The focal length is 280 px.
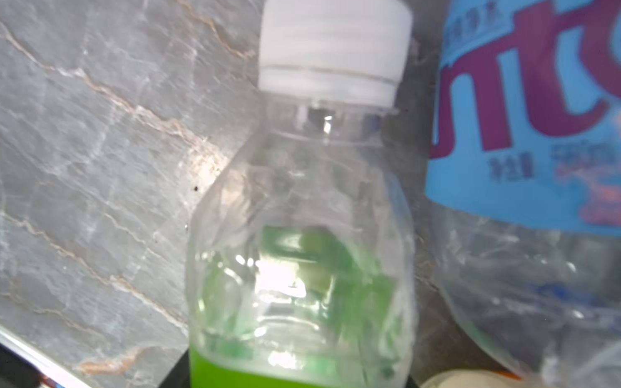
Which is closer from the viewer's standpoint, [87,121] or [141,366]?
[87,121]

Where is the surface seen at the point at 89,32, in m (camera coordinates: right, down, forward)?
(-0.076, -0.052, 0.088)

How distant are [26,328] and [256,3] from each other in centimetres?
17.3

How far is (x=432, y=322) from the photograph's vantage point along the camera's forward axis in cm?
12.3

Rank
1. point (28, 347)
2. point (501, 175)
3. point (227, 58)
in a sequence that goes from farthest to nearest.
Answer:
point (28, 347) → point (227, 58) → point (501, 175)

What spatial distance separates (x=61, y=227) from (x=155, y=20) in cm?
8.9

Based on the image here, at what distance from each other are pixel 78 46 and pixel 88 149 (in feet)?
0.111

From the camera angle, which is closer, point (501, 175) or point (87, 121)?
point (501, 175)

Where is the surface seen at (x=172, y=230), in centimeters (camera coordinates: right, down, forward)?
(-5.7, 1.4, 11.0)

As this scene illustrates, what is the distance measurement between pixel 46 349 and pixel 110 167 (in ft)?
0.333

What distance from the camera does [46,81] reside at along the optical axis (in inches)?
3.63

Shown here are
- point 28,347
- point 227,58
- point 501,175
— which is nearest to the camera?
point 501,175

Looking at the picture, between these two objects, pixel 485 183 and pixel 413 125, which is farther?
pixel 413 125

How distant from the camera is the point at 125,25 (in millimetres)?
88

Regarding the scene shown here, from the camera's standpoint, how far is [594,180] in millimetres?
50

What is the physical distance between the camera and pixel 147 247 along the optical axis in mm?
112

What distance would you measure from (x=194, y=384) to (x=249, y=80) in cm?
8.3

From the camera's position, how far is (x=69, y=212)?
10.7 centimetres

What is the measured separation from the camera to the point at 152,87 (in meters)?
0.094

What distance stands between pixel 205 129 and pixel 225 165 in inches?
0.56

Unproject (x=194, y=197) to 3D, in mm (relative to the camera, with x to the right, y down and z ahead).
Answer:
(-46, 1, 106)

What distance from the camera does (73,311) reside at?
122 millimetres

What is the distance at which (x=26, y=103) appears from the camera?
3.71 inches
